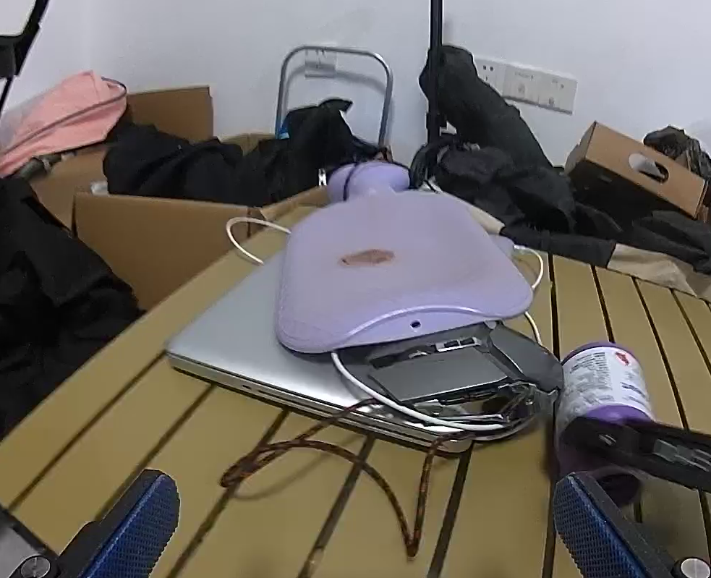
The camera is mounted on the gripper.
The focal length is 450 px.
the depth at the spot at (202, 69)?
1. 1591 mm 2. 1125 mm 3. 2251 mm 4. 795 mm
2.
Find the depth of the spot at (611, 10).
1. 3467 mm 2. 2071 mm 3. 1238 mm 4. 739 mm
4.
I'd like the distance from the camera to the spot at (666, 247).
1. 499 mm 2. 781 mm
1.
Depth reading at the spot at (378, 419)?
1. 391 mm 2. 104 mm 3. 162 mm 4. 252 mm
4.
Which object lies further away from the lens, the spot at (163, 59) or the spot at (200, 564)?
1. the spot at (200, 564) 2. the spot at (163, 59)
2.
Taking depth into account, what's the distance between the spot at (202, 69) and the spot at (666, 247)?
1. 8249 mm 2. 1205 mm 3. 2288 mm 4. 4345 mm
2.
